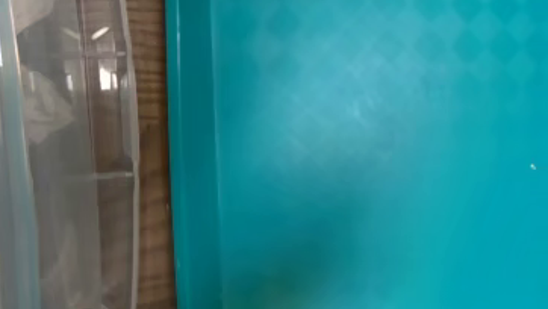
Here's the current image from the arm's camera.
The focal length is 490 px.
**Where along the depth axis is the spot at pixel x=477, y=90, counting from the camera?**
Maybe 0.211 m.

**How far from the camera would you say the spot at pixel x=389, y=208 is?**
It's roughly 0.213 m from the lens.

**I need to know if the spot at pixel x=138, y=3 is closer than 0.4 m to the camera. Yes or no?**
Yes

**From where this photo was taken, how far away is the spot at pixel x=28, y=268?**
Roughly 0.203 m from the viewpoint.

**How much distance separates the camera from the spot at pixel x=457, y=164?**
Close to 0.213 m.

**What's the z-distance of the spot at pixel x=185, y=173 from the camera?**
Approximately 0.199 m.

**What's the camera's distance to the spot at pixel x=447, y=165?**
That's 0.213 m.

